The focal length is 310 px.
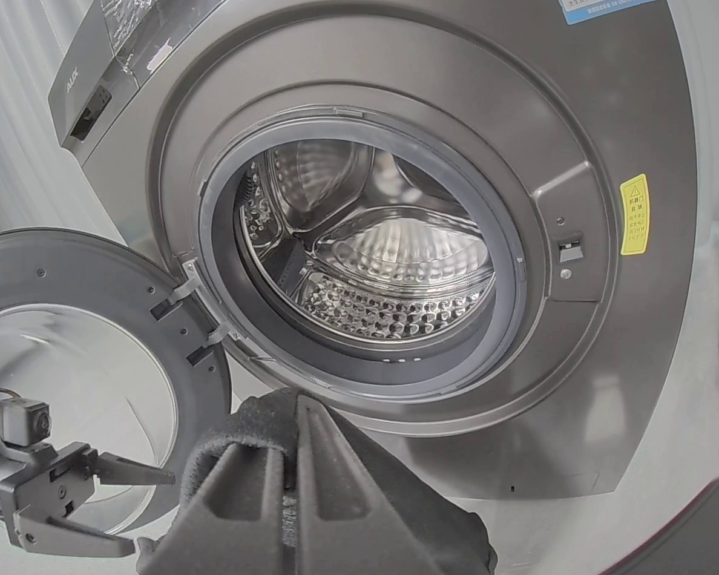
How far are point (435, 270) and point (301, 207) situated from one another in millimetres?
289

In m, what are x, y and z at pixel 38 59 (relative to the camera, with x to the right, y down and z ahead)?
(-1.338, -0.953, 0.652)

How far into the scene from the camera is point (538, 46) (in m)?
0.13

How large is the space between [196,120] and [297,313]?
29.3cm

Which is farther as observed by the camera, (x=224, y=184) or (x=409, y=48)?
(x=224, y=184)

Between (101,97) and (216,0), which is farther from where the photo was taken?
(101,97)

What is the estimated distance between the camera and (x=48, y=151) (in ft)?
3.20

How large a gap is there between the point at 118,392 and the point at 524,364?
452 mm

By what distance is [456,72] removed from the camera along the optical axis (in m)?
0.16

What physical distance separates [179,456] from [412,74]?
1.713 feet

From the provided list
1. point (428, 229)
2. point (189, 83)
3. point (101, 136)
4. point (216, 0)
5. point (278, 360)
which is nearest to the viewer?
point (216, 0)

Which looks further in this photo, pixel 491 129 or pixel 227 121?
pixel 227 121

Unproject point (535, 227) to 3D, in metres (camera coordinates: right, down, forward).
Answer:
(0.123, -0.037, 0.209)

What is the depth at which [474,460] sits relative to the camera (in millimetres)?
402

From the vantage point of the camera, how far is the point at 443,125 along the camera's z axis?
18.5 centimetres

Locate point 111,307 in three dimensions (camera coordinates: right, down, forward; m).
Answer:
(-0.280, 0.034, 0.293)

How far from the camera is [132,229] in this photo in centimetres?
34.0

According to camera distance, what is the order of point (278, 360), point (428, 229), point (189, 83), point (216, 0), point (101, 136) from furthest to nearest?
point (428, 229), point (278, 360), point (101, 136), point (189, 83), point (216, 0)

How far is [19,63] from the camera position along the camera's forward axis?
676 mm

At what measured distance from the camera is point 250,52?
0.17 m

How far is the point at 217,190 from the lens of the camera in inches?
10.24

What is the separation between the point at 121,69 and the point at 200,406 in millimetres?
415
